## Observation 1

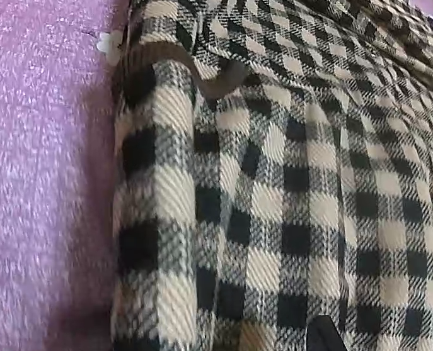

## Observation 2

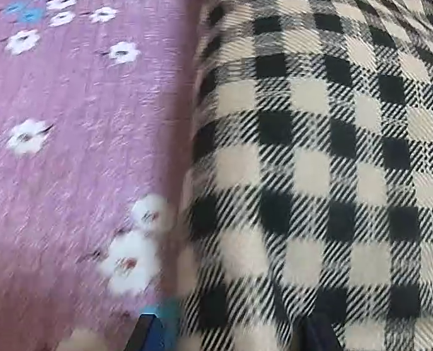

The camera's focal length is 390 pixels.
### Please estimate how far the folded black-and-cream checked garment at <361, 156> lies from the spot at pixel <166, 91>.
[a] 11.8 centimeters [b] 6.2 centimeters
a

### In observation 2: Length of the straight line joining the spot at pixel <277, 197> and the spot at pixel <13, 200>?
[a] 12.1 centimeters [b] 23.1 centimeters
a

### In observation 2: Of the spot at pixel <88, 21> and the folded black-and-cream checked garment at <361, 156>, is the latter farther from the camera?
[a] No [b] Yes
a

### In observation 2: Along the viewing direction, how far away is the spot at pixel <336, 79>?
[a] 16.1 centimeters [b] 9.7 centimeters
a

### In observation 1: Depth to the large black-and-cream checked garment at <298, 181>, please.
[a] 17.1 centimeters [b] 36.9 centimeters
a

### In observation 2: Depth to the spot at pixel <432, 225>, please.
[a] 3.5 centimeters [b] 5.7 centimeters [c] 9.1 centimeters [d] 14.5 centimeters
d

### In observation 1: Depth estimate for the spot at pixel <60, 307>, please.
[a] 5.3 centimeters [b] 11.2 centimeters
b

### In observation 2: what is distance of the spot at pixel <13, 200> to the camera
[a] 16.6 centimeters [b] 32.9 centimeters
a

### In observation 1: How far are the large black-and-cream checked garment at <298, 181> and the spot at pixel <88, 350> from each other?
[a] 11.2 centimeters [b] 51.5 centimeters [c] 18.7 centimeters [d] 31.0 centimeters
a

